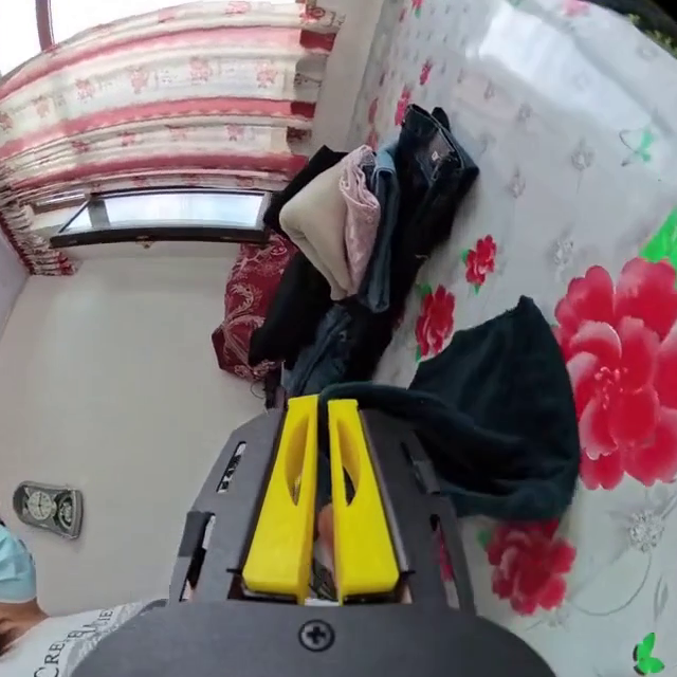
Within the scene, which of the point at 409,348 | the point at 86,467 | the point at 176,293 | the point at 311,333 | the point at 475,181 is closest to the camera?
the point at 475,181

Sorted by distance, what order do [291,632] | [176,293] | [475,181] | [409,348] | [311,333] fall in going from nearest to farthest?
[291,632]
[475,181]
[409,348]
[311,333]
[176,293]

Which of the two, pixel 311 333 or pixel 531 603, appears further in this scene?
pixel 311 333

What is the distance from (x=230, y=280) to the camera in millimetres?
1843

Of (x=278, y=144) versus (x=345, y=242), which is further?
(x=278, y=144)

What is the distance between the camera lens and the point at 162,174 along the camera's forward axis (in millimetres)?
1695

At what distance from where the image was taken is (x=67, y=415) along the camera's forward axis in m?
1.508

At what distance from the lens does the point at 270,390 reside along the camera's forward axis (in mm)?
1693

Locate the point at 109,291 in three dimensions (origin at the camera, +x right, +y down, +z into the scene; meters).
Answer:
(-1.916, -0.505, 2.074)

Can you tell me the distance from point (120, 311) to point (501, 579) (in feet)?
8.843

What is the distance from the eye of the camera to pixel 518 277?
15.73 inches

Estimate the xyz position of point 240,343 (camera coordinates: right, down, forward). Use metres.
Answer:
(-0.566, 0.015, 1.669)

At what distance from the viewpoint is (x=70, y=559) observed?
40.73 inches

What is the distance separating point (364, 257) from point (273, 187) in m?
1.559

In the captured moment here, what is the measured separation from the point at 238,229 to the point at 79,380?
1598 millimetres

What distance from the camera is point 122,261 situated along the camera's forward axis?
2255 millimetres

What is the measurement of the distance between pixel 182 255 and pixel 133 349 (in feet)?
3.205

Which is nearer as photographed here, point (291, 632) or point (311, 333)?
point (291, 632)

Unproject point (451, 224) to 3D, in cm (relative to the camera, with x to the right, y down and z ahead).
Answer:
(24.1, -24.9, 60.6)

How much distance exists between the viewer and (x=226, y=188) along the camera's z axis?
196.1 centimetres

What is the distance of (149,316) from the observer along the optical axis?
2.056 meters

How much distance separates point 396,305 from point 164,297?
2.072 metres

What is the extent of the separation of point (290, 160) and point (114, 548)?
2715mm
